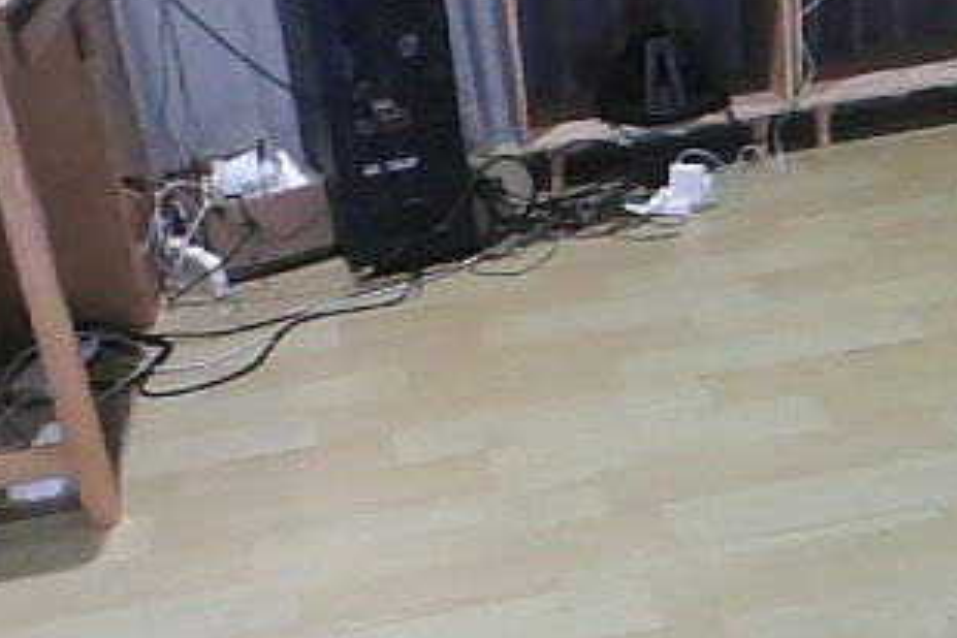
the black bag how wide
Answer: Roughly 22.1 cm
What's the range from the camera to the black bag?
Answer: Roughly 319.9 cm
